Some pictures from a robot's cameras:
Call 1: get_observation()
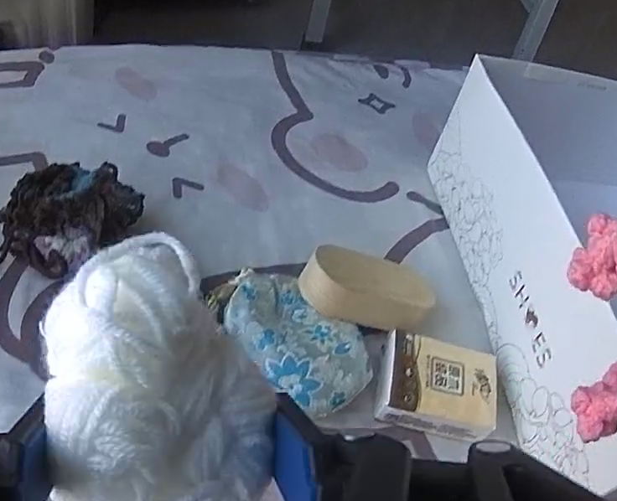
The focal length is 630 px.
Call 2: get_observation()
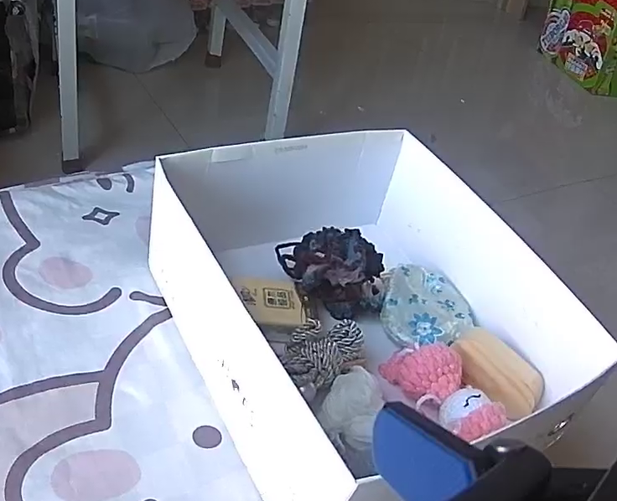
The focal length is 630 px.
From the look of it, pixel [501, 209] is 42.4 inches from the camera.
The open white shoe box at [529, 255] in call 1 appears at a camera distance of 14.9 inches.
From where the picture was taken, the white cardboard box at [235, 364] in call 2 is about 15.8 inches away.
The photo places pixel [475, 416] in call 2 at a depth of 17.3 inches.
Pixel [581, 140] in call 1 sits 20.7 inches from the camera.
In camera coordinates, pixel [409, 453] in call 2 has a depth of 4.8 inches.
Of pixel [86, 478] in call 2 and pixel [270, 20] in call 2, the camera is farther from pixel [270, 20] in call 2.
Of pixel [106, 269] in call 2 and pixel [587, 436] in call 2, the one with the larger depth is pixel [587, 436] in call 2.
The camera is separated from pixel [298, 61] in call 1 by 22.3 inches.
